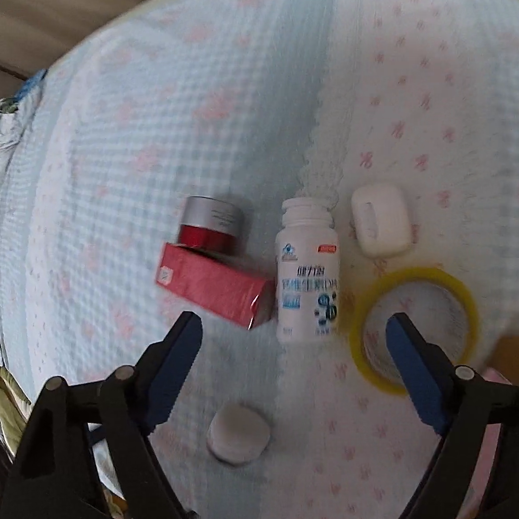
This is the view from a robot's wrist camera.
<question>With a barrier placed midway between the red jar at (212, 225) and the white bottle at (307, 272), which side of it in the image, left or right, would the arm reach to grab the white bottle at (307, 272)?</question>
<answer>right</answer>
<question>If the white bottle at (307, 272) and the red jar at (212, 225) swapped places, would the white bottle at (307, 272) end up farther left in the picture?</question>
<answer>yes</answer>
